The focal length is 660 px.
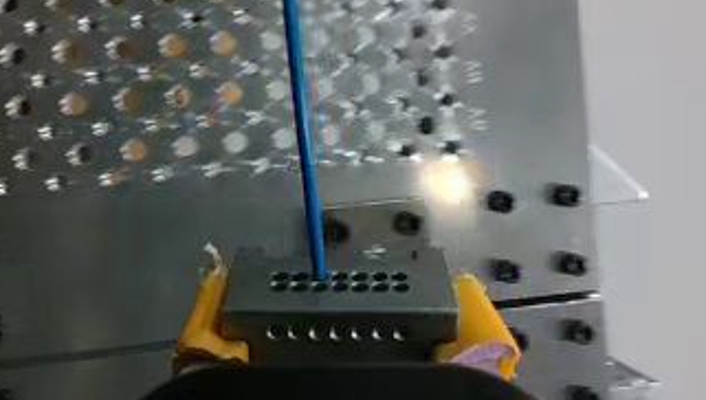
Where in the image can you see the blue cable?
[300, 82]

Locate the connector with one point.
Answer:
(339, 300)

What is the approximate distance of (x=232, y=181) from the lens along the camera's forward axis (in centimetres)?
26.7

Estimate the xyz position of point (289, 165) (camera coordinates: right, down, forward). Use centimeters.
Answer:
(-2.6, -1.4, 27.0)

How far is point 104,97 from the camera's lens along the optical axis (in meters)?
0.257

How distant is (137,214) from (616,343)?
24.3 cm

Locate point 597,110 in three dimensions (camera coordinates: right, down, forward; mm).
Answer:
(116, -42, 319)

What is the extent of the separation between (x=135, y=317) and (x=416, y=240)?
0.389ft

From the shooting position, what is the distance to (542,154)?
0.288 meters

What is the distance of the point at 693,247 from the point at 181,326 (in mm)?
251

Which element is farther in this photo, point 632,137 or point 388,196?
point 632,137

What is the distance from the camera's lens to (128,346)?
264 millimetres

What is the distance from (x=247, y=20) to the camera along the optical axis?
10.38 inches

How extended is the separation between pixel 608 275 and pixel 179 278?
20.9 cm

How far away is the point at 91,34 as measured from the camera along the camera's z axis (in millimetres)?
254

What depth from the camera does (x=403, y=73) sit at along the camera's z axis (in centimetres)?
27.6

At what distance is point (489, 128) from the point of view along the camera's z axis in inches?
11.16

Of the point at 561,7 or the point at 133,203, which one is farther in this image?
the point at 561,7

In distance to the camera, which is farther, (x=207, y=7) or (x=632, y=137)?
(x=632, y=137)
